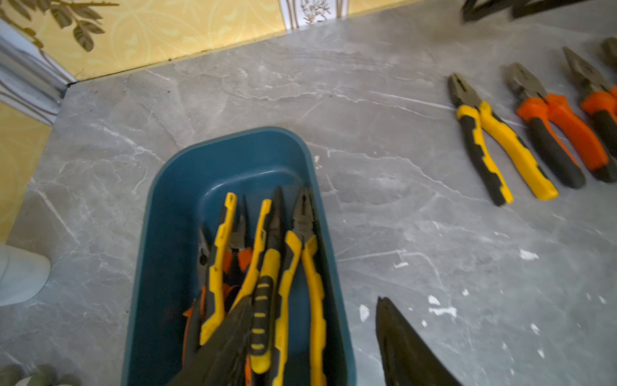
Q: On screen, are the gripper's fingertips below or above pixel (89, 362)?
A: The gripper's fingertips appear above pixel (89, 362) in the camera image.
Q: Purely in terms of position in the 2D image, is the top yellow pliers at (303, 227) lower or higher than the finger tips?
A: In the 2D image, the top yellow pliers at (303, 227) appears higher than the finger tips.
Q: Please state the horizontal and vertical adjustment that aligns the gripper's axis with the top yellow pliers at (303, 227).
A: The alignment correction needed for the top yellow pliers at (303, 227) in the tool frame is 0.7 cm to the left and 4.9 cm down.
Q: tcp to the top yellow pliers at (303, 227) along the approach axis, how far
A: The top yellow pliers at (303, 227) is 12.1 cm ahead.
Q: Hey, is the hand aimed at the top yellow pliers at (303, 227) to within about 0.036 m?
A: no
